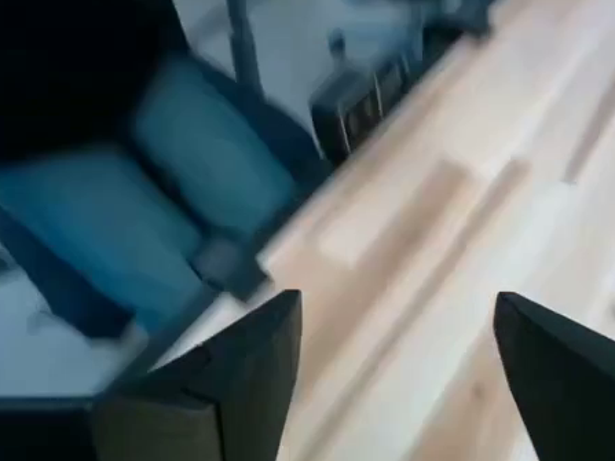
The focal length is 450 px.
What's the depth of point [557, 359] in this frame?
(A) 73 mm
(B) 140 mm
A
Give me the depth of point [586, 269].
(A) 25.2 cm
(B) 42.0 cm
A
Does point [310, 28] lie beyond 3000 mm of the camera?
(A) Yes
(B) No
B
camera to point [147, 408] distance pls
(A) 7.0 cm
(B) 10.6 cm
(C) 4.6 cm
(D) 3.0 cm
C
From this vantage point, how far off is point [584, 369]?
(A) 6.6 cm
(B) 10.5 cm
A
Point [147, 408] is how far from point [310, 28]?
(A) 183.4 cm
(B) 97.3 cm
A
